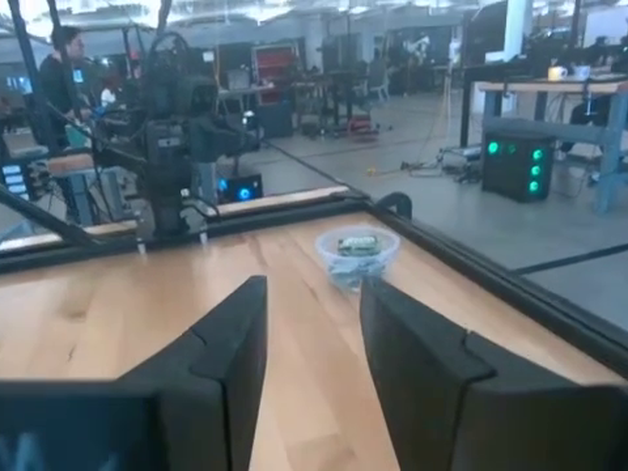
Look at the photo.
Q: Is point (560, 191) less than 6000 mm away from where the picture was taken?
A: yes
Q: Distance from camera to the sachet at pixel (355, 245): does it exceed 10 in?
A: yes
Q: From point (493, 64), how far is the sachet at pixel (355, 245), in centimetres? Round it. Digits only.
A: 338
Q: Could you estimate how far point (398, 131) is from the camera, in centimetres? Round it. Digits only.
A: 496
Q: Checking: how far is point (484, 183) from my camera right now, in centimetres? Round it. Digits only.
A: 347
